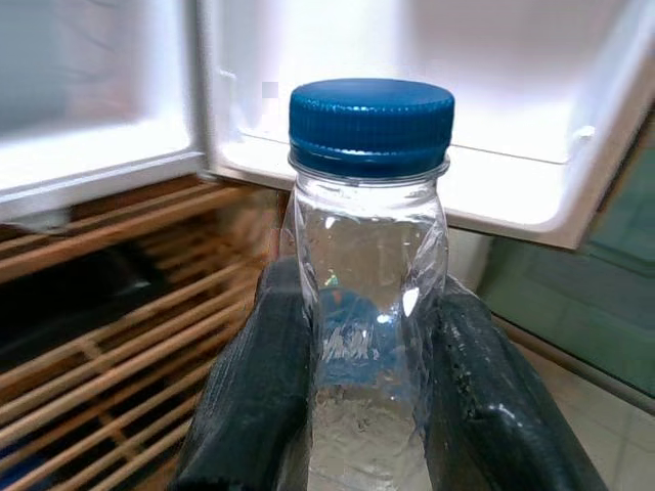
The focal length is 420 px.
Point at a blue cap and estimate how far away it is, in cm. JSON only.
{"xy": [370, 123], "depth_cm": 6.3}
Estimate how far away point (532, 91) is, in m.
0.34
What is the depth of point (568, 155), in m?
0.33
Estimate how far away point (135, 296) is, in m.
0.51
